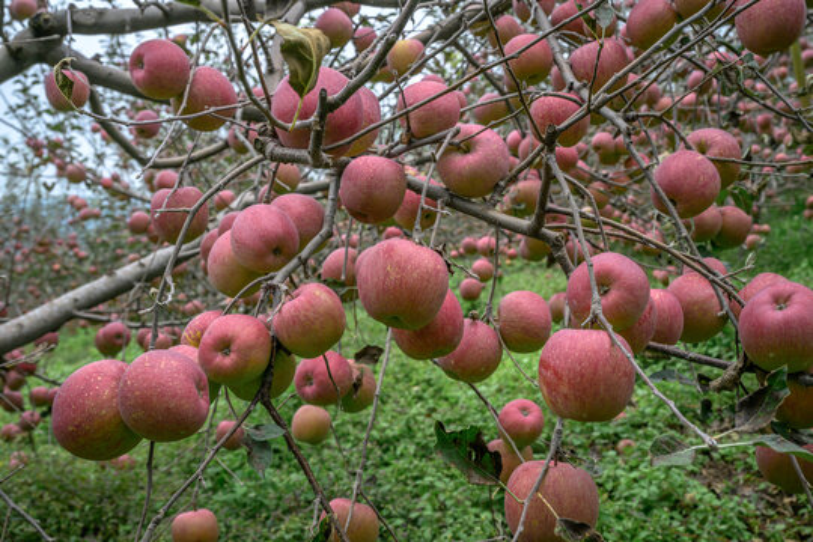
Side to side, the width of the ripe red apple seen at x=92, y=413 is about 8.0 centimeters.
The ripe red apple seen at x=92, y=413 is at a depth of 58.6 centimeters.
